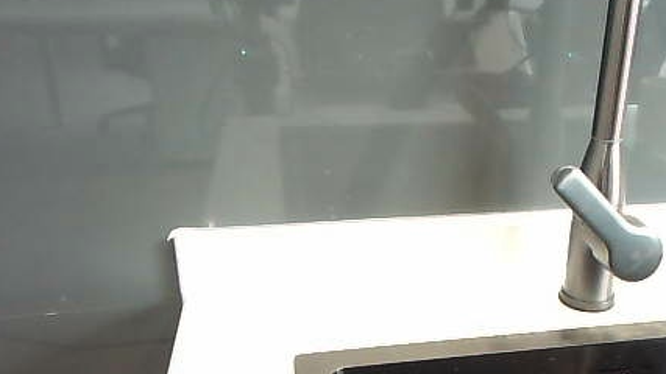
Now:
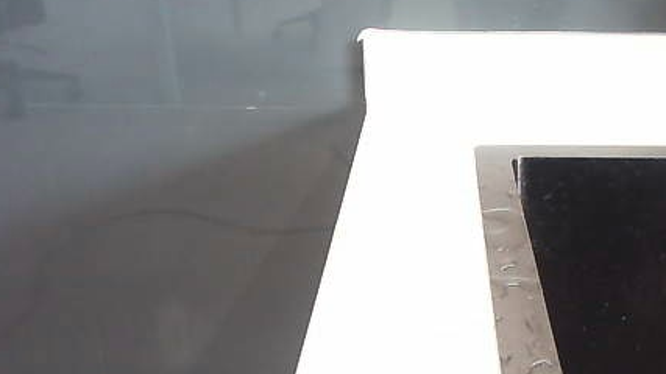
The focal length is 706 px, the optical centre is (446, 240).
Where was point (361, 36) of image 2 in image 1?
[171, 235]
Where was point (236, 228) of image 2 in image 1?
out of view
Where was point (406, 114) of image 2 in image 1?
[225, 310]
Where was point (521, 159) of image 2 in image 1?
[341, 371]
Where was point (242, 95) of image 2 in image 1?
[42, 302]
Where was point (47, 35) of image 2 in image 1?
out of view
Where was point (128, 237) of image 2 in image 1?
out of view
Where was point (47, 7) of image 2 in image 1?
out of view
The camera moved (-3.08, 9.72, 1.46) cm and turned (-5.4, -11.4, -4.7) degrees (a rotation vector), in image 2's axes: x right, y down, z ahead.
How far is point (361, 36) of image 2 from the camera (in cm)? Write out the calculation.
In image 1: (171, 235)
Lens distortion: small
Without the rotation = (171, 235) rotated by (5.4, 11.4, 4.7) degrees = (326, 154)
Disparity in y = 154 - 36 = 118 px
Pixels from centre = 154 - 240 = -86 px
Depth = (focal length * move down - pixels from centre * move ahead) / disparity = (706 * 9.72 - (-86) * 1.46) / 118 = (6862.32 - (-125.56)) / 118 = 6987.88 / 118 = 59.2 cm
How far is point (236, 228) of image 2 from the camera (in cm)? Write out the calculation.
In image 1: out of view, so can't triangulate
Estimated depth: about 67.4 cm
